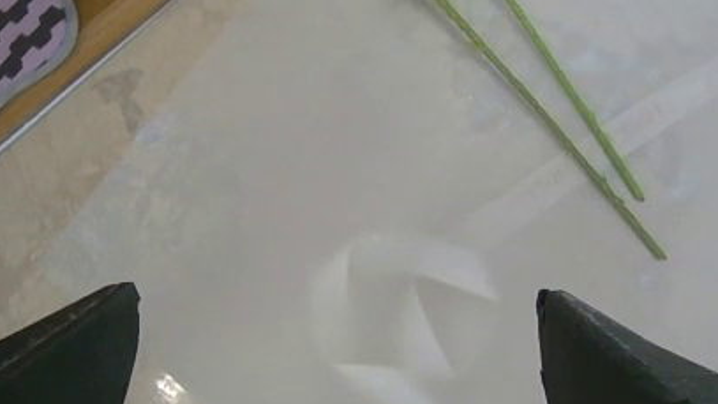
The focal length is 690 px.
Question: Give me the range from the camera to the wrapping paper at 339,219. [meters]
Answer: 0.436

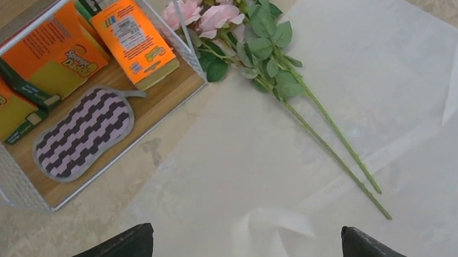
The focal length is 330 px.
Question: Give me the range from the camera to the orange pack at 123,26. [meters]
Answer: 0.462

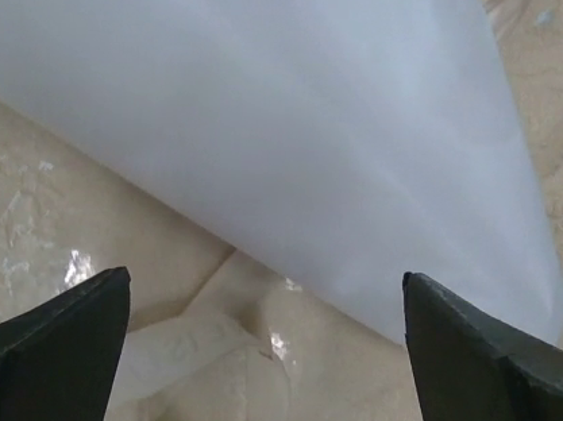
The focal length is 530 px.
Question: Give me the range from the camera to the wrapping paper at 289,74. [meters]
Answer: 0.144

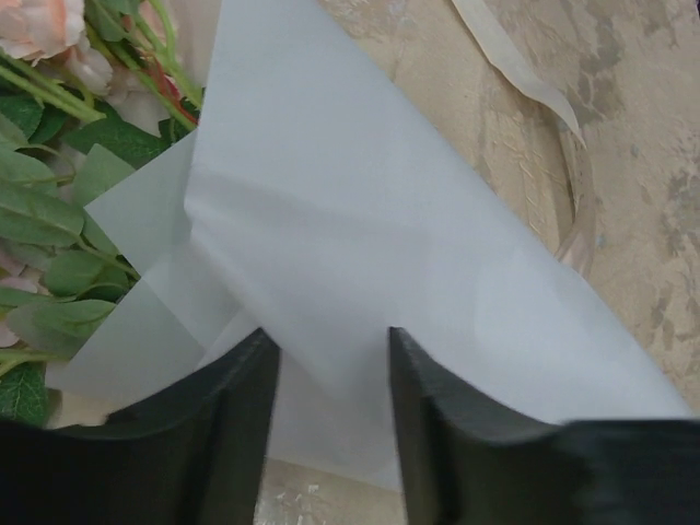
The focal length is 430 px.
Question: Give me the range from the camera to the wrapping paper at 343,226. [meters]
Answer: 0.152

